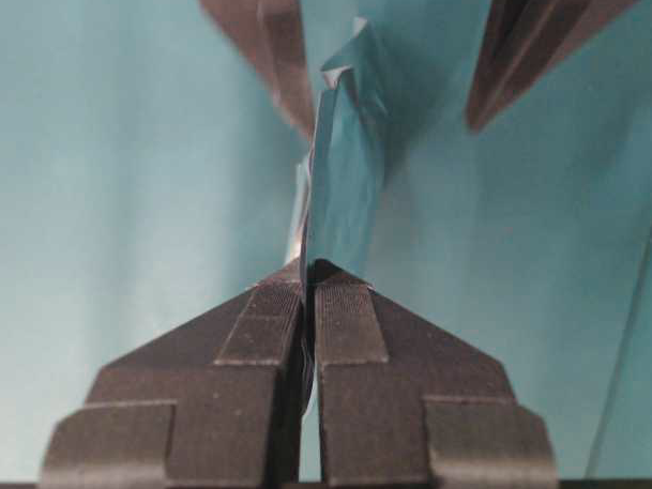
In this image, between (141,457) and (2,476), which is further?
(2,476)

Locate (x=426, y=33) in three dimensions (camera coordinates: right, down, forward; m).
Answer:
(0.041, -0.085, 0.284)

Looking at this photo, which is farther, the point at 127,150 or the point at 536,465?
the point at 127,150

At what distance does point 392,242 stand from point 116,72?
5.48 inches

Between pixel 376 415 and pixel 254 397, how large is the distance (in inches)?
0.64

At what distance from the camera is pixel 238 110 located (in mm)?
294

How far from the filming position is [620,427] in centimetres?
35.3

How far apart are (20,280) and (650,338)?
0.300 meters

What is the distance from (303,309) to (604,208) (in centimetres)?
22.7

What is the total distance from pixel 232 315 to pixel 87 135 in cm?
21.3

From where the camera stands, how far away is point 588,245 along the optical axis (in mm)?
317

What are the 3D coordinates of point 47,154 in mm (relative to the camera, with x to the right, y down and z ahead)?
(-120, -39, 301)

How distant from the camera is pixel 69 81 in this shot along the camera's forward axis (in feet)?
0.949

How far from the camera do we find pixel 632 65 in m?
0.289

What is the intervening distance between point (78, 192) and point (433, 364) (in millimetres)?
252

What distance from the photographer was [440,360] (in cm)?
9.2

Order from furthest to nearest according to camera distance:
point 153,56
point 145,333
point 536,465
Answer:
point 145,333 → point 153,56 → point 536,465

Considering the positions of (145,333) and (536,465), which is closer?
(536,465)

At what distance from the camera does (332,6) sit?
11.00 inches

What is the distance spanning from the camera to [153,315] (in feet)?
1.078

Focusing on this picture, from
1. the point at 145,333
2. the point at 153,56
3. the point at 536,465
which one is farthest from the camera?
the point at 145,333

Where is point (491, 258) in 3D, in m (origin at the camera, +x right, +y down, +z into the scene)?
(0.076, 0.006, 0.319)

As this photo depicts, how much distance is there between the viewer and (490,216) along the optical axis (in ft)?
1.024
